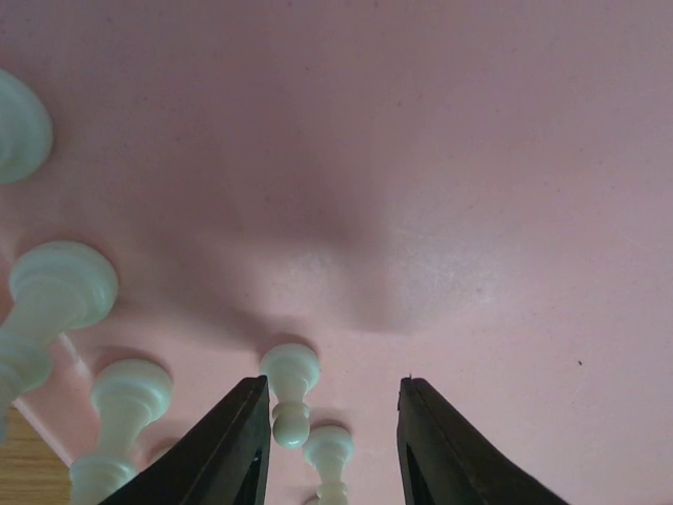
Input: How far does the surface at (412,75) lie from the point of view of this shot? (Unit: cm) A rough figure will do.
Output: 7 centimeters.
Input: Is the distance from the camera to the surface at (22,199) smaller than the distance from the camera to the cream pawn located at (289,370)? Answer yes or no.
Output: Yes.
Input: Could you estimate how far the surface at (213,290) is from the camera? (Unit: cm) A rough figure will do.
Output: 9 centimeters.
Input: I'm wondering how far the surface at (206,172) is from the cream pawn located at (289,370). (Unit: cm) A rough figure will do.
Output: 5 centimeters.
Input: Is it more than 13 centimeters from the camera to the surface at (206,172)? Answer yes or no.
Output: No.
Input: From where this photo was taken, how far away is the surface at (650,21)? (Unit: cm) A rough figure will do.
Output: 7 centimeters.
